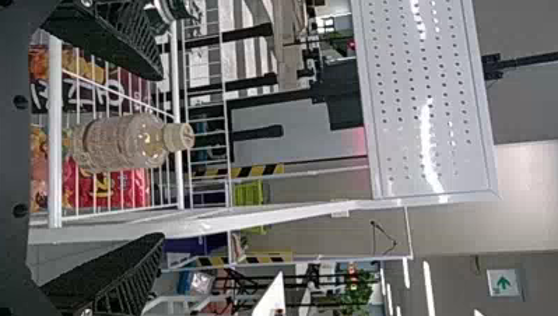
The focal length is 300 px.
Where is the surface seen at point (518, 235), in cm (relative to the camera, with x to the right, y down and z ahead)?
(135.3, 43.9, 168.6)

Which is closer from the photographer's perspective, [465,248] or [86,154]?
[86,154]

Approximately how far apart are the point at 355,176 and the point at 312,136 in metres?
0.425

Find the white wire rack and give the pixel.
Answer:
(55, 129)

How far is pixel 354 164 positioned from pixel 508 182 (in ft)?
2.940

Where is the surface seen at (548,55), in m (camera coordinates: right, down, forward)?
(1.070, -0.408, 1.180)

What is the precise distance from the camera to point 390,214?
1.883 m

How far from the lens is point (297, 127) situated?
2206 millimetres

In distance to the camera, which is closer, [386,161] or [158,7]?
[158,7]

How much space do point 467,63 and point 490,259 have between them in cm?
264.7

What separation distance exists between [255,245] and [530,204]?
1677mm

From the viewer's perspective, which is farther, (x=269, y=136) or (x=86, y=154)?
(x=269, y=136)

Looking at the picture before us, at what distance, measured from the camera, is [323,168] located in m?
2.117

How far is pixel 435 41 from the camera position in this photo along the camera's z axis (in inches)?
20.04

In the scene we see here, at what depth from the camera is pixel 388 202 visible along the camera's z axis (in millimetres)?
479

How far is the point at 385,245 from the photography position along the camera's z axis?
1855 millimetres

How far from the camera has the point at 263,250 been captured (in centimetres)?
205.7

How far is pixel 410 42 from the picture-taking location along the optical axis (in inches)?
20.27

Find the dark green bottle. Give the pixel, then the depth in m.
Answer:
(176,3), 0.357 m
